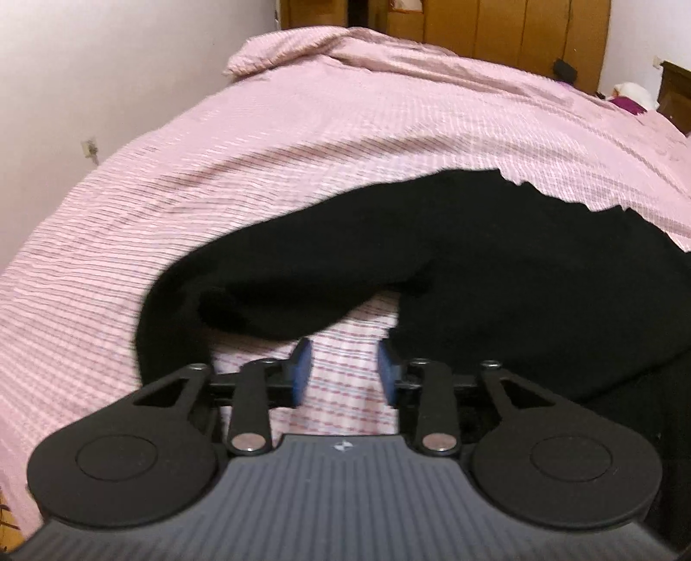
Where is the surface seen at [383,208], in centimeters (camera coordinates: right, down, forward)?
(3.5, -5.7, 28.7)

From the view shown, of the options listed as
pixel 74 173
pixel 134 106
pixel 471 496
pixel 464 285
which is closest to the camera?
pixel 471 496

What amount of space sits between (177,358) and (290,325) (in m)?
0.078

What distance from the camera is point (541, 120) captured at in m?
0.575

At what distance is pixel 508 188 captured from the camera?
33.5 centimetres

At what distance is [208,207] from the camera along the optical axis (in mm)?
305

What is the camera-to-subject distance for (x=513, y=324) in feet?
0.658

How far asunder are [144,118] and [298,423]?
1.882 metres

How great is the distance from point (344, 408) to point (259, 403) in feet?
0.358

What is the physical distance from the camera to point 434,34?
1.991 metres

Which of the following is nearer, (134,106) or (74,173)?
(74,173)

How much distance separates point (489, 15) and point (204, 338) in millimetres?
2835

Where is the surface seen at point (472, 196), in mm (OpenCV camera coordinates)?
(135, -80, 316)

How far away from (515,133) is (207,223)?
0.508 metres

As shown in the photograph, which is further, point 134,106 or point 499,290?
point 134,106

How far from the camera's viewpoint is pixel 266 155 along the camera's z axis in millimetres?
357

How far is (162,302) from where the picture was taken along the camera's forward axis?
0.660 feet

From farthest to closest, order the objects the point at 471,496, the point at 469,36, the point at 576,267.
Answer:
the point at 469,36, the point at 576,267, the point at 471,496

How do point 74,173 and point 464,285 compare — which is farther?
point 74,173

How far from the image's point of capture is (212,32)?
1671 millimetres

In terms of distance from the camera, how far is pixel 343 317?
0.216 metres

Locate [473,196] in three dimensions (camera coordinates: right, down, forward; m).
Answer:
(0.135, -0.079, 0.315)

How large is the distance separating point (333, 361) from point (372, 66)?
2.890 ft
